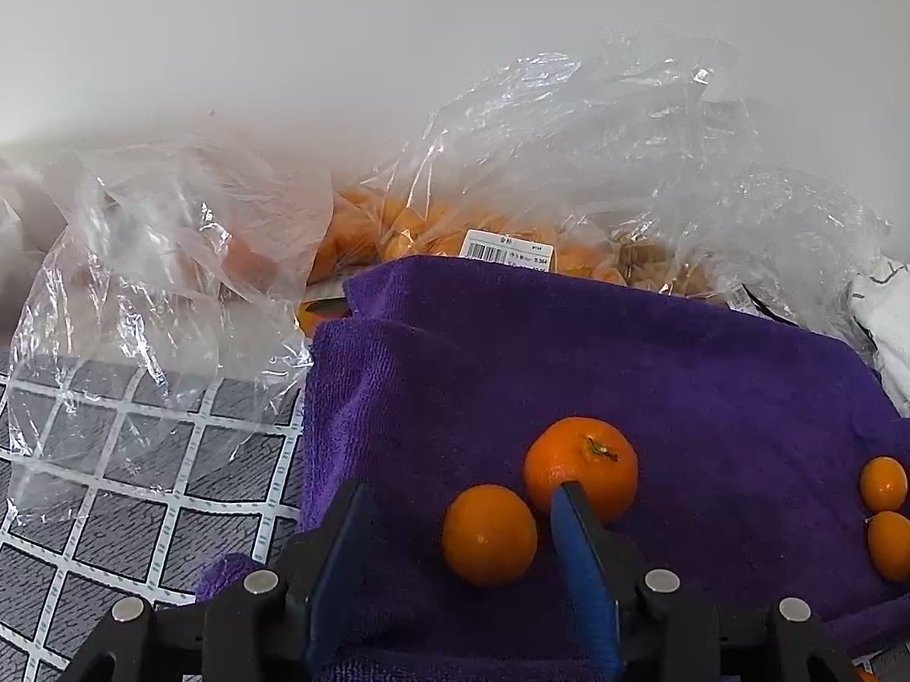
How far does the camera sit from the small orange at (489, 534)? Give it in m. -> 0.136 meters.
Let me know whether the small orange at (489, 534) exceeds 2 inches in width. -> No.
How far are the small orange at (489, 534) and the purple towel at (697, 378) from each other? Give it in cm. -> 18.5 centimeters.
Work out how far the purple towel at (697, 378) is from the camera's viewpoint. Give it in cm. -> 25.6 centimeters.
